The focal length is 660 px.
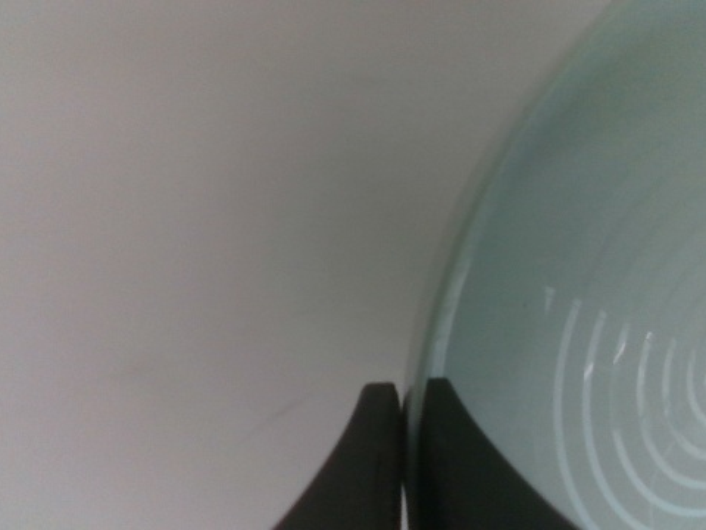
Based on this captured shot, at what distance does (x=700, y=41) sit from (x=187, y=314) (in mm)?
144

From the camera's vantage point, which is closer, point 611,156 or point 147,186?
point 611,156

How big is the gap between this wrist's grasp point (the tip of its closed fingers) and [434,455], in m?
0.028

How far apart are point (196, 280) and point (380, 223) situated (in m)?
0.057

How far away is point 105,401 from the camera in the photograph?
0.614ft

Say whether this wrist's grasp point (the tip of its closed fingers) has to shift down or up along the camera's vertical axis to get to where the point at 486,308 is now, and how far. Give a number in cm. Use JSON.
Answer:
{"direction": "up", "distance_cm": 2.1}

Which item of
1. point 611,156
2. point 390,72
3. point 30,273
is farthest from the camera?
point 390,72

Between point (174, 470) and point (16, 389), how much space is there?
0.152 ft

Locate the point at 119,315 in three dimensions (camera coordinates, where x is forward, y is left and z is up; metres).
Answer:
(0.188, 0.064, -0.014)

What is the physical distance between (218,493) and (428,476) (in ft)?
0.389

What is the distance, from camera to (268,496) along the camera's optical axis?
0.197 m

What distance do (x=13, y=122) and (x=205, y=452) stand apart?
0.338ft

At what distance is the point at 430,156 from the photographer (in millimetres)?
207

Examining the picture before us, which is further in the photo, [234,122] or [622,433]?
[234,122]

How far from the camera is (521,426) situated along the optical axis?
128 mm

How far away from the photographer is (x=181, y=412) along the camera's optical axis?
191mm

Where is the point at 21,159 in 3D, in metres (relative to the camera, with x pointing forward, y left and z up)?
(0.184, 0.088, 0.028)

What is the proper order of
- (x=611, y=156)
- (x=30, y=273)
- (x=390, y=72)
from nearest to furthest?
(x=611, y=156), (x=30, y=273), (x=390, y=72)

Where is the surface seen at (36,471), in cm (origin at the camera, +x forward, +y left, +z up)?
(18.3, 8.4, -5.5)

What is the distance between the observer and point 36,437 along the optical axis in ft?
0.603

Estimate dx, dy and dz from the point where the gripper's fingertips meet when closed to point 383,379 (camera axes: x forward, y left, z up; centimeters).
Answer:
(8.6, 0.3, -0.6)

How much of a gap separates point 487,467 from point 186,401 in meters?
0.125

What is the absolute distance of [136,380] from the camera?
0.189 meters

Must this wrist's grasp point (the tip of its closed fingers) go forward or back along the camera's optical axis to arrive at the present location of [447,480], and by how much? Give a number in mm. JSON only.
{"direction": "back", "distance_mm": 35}

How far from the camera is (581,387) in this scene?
128 mm

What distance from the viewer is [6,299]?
7.19 inches

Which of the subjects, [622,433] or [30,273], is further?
[30,273]
